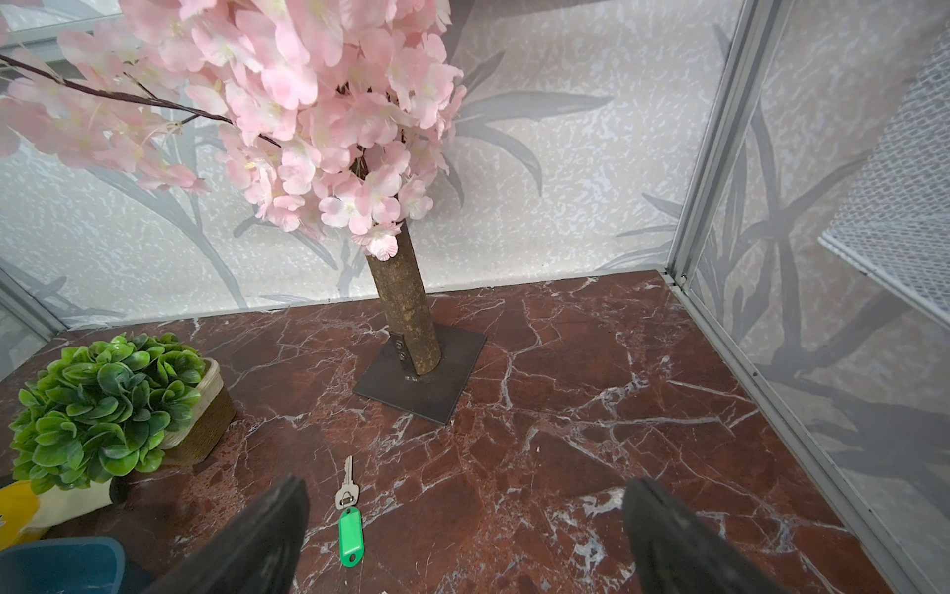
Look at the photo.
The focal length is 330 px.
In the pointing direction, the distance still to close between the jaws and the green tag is 141 millimetres.
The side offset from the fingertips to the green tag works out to 114 millimetres to the left.
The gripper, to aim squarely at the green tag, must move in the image down.
